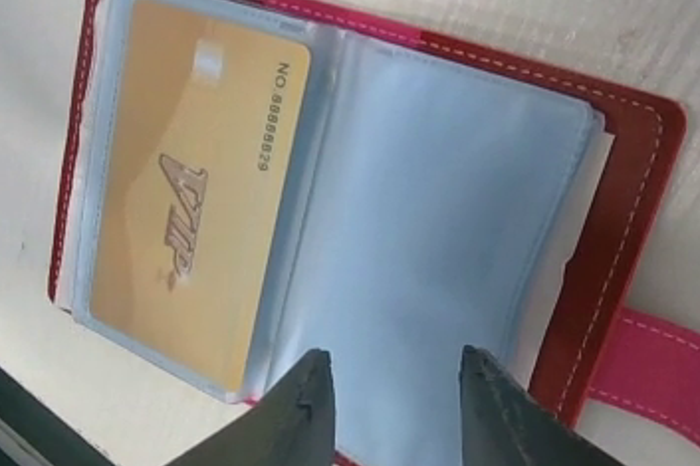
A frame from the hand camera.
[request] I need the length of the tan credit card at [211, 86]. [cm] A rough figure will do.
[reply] 9 cm
